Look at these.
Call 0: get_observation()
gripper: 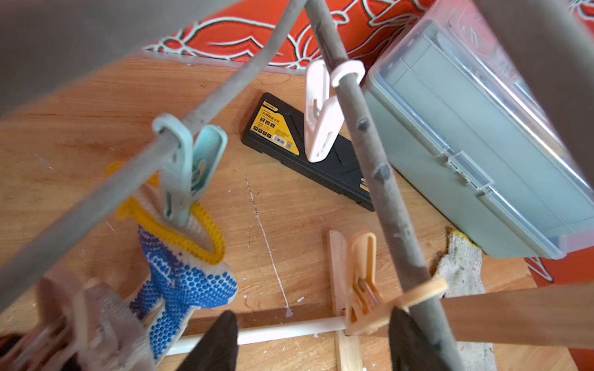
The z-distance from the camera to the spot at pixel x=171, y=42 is 0.410 metres.
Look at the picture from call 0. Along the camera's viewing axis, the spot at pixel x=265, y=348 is 0.316 metres out.
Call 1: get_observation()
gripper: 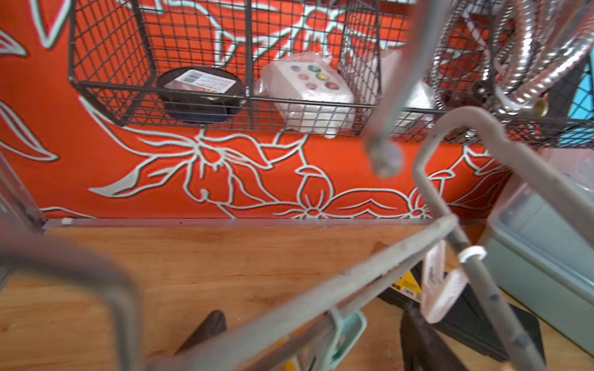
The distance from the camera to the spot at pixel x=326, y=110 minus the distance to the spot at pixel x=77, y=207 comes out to -0.257 metres.
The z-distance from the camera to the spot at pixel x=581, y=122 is 0.242 metres.
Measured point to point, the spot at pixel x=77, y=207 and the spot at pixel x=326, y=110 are 0.500 metres apart.
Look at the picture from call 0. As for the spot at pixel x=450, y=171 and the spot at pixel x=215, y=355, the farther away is the spot at pixel x=450, y=171.
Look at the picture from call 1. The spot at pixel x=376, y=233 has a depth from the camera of 0.526 metres.
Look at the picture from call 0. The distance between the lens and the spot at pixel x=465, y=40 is 0.332 metres.
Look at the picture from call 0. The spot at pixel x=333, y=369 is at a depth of 0.336 metres.
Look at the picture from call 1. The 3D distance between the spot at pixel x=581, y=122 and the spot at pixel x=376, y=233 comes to 0.341 metres.
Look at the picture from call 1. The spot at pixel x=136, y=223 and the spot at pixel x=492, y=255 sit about 0.628 metres from each other.
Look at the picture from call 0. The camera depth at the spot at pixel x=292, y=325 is 0.333 metres.
